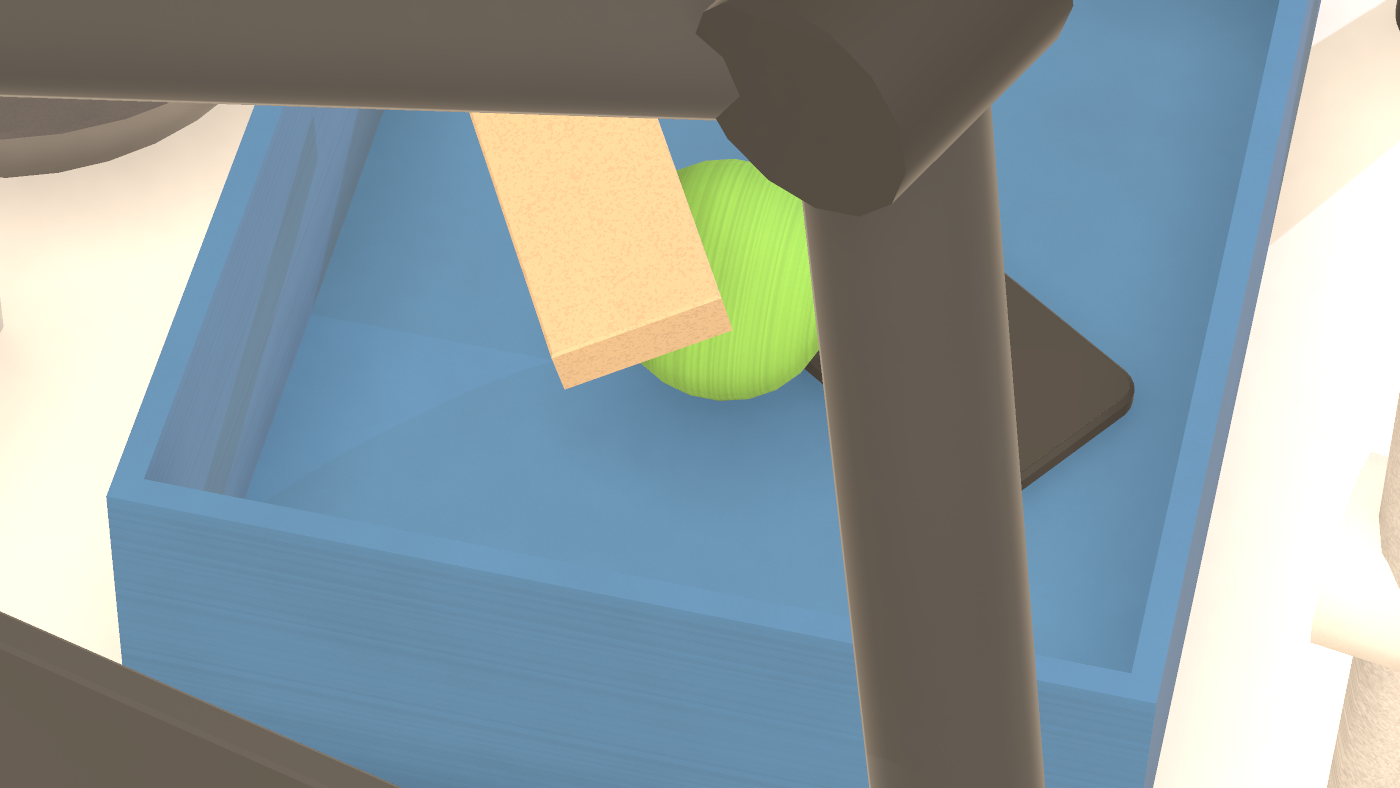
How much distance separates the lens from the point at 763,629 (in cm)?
151.0

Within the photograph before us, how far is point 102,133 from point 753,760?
1.077 feet

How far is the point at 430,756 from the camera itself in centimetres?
159.4

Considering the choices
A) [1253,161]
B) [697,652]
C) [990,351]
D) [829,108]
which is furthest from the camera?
[1253,161]

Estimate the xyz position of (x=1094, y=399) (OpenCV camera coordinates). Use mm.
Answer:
(123, 2, 1704)

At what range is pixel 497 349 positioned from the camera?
5.646 feet

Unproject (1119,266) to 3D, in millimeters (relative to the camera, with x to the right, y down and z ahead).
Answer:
(135, -41, 1749)

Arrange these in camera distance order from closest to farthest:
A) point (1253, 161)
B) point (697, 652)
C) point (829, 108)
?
point (829, 108)
point (697, 652)
point (1253, 161)

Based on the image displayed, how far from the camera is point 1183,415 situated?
1711mm

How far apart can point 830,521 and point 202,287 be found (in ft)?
0.726

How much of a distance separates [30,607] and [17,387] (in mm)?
87

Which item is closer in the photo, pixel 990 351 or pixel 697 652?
pixel 990 351

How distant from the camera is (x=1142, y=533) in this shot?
1.681m

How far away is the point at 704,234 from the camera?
5.429ft

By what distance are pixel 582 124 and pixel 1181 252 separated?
8.60 inches

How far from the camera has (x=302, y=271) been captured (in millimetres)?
1702

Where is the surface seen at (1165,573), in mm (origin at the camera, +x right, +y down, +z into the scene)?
(130, 50, 1524)

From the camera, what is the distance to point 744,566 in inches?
65.70

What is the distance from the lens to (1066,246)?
5.755 ft

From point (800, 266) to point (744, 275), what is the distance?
1.9 centimetres

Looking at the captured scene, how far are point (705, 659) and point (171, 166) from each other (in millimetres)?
334

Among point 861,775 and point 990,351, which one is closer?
point 990,351

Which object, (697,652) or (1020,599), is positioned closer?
(1020,599)
